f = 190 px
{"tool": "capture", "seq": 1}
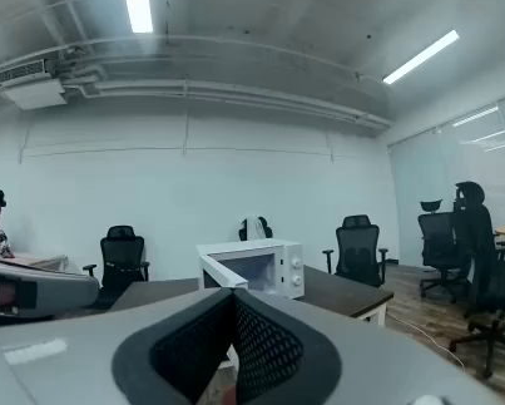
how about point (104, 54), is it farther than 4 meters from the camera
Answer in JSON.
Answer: {"estimate": false}
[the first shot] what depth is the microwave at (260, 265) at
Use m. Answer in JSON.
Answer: {"estimate_m": 0.93}
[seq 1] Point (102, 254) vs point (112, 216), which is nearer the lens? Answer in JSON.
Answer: {"estimate": "point (102, 254)"}
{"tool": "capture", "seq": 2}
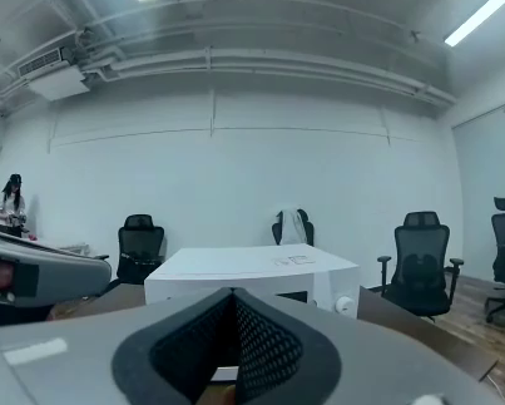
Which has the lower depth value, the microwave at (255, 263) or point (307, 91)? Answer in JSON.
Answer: {"estimate": "microwave at (255, 263)"}
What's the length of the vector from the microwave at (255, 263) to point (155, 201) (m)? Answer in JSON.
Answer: {"estimate_m": 1.97}
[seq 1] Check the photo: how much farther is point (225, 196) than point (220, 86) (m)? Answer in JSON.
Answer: {"estimate_m": 0.47}
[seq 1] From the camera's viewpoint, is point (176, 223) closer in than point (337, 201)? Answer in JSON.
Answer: {"estimate": true}
